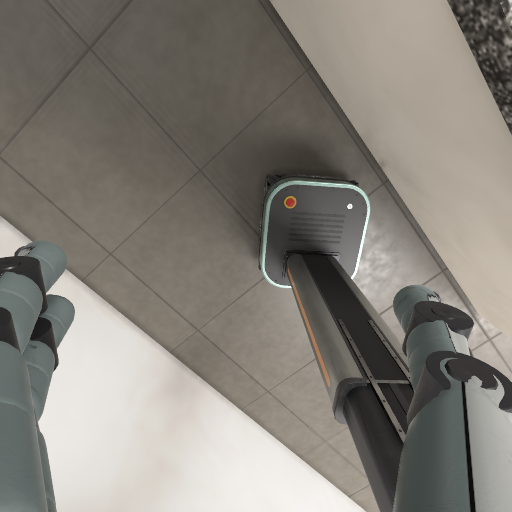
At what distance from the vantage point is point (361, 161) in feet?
4.56

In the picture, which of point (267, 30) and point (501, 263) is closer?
point (501, 263)

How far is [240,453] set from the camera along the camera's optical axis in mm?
1645

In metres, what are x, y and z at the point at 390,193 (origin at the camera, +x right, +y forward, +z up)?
(0.635, 1.451, 0.295)

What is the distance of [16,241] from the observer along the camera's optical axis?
4.508 ft

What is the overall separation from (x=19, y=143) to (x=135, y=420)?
1253mm

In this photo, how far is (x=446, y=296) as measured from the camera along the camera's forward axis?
167.8 centimetres

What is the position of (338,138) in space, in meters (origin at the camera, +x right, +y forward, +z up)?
(0.362, 1.348, 0.516)

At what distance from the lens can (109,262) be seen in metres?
1.50

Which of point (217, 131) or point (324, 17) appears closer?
point (324, 17)

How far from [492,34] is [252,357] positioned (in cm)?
164.0

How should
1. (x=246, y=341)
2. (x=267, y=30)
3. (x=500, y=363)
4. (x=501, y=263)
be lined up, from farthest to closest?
(x=500, y=363) > (x=246, y=341) > (x=267, y=30) > (x=501, y=263)

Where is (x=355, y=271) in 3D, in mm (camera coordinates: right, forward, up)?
(425, 1313, -66)

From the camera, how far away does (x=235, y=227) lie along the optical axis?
57.99 inches

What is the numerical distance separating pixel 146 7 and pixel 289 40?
1.798 feet

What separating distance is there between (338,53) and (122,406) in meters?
1.52

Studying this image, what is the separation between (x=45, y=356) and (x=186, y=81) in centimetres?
137.5

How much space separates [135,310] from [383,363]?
1315mm

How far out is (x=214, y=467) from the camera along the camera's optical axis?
1.44 meters

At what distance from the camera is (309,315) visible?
86.9 centimetres

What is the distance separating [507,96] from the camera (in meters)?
0.49

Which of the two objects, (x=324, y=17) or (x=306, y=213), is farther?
(x=306, y=213)

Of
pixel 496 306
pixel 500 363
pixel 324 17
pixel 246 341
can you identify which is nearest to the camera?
pixel 324 17
